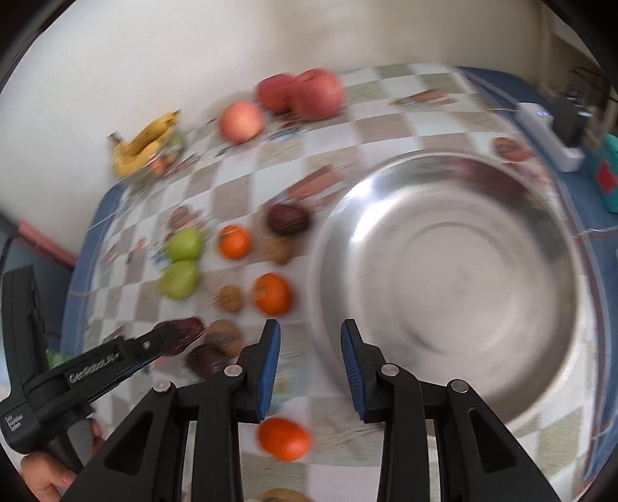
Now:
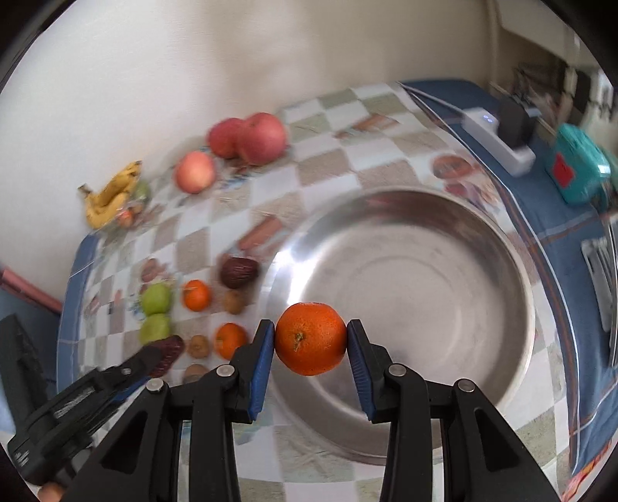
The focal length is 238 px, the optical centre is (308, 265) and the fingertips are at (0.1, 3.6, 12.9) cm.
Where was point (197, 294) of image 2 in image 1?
[236, 240]
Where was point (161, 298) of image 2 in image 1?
[190, 244]
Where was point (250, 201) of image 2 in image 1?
[302, 152]
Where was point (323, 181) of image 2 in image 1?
[383, 140]
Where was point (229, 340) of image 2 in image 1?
[272, 291]
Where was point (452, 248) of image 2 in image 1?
[512, 225]
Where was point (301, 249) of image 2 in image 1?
[365, 200]
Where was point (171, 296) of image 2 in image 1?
[202, 244]
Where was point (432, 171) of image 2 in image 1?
[491, 150]
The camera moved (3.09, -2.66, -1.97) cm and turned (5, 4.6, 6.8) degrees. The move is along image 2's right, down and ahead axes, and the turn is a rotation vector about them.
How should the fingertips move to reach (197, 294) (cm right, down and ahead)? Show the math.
Match in image 1: (236, 240)
Lens distortion: too large to triangulate
Depth ≈ 22.7 cm
Right of the camera ≈ -11.4 cm
Down from the camera ≈ 3.0 cm
From the fingertips = (right, down, depth) − fingertips = (-11.4, 3.0, 22.7) − (0.1, 3.6, 12.9) = (-11.5, -0.6, 9.8) cm
Is that point where the fingertips would close? no
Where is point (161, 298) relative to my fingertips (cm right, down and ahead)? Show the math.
Match in image 1: (190, 244)
Lens distortion: too large to triangulate
Depth ≈ 24.4 cm
Right of the camera ≈ -17.6 cm
Down from the camera ≈ 4.0 cm
From the fingertips = (right, down, depth) − fingertips = (-17.6, 4.0, 24.4) − (0.1, 3.6, 12.9) = (-17.7, 0.4, 11.5) cm
Is that point where the fingertips would close? no
